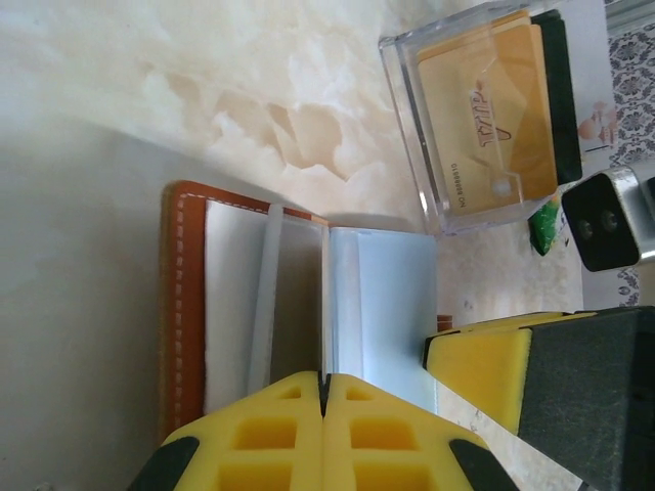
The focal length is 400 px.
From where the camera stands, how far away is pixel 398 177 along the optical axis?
0.199 m

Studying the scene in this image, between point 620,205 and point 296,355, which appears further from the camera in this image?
point 620,205

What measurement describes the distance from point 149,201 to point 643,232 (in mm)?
180

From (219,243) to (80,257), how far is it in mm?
33

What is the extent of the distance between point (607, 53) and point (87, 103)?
0.268 m

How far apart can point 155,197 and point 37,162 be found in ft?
0.087

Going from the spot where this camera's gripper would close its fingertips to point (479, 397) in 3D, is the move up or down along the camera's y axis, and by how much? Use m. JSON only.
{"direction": "down", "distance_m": 0.018}

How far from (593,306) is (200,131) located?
2.350 feet

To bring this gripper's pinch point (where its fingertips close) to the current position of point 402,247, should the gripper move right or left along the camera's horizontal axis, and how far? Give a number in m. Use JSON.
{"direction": "right", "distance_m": 0.034}

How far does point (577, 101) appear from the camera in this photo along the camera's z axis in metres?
0.238

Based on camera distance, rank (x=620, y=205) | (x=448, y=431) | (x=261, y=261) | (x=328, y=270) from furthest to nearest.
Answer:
(x=620, y=205) > (x=328, y=270) > (x=261, y=261) > (x=448, y=431)

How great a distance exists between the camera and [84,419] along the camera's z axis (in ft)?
0.289

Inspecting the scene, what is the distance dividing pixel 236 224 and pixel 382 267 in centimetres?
7.0

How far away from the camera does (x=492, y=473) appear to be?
5.5cm

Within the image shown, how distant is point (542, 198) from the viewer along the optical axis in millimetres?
211

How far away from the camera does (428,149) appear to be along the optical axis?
0.220 meters

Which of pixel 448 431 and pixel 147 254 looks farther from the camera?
pixel 147 254

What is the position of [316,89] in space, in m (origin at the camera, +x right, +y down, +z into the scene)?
(-0.002, -0.062, 0.156)

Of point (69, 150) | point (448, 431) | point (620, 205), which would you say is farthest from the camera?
point (620, 205)

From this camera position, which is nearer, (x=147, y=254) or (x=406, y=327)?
(x=147, y=254)

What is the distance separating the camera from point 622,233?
0.164 meters

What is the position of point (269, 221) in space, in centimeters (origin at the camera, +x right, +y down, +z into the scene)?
(-1.6, -0.8, 12.3)

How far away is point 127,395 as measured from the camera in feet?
0.313

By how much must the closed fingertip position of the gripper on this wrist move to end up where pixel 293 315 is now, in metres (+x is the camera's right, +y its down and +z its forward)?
(-0.010, -0.013, 0.036)

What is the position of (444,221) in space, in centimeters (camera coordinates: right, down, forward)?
(7.1, -1.6, 22.9)

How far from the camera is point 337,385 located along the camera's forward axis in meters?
0.083

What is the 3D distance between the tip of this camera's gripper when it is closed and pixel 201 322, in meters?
0.036
